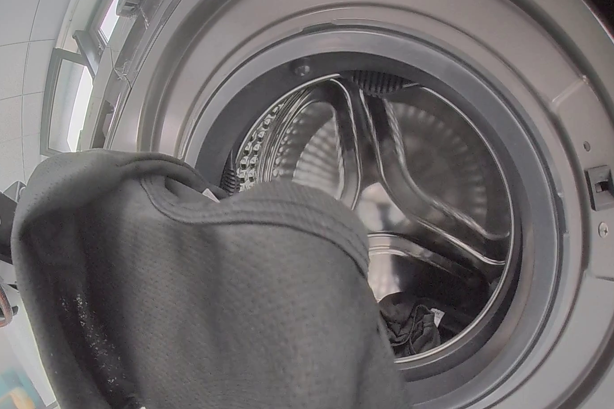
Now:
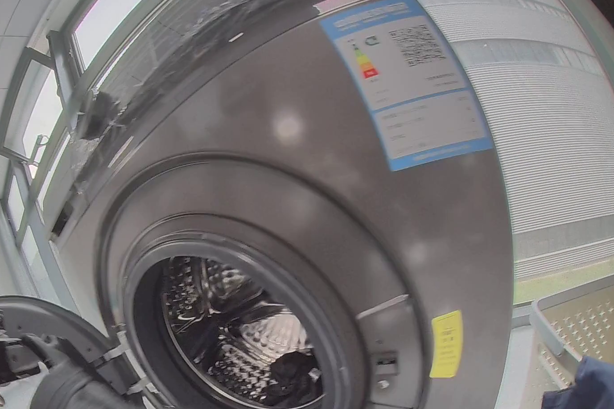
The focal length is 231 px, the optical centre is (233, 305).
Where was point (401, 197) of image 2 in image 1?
out of view
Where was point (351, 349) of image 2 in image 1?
[561, 159]
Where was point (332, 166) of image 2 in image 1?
out of view
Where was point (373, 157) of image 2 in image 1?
out of view
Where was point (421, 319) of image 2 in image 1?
moved
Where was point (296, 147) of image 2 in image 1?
out of view
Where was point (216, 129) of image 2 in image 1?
out of view
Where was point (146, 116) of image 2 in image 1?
out of view
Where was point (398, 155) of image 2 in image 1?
out of view
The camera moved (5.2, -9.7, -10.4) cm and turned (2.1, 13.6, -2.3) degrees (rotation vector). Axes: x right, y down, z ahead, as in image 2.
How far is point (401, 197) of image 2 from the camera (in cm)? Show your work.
In image 1: out of view, so can't triangulate
Depth ≈ 10.8 cm
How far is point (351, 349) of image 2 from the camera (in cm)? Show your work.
In image 1: (561, 159)
Lens distortion: too large to triangulate
Depth ≈ 17.2 cm
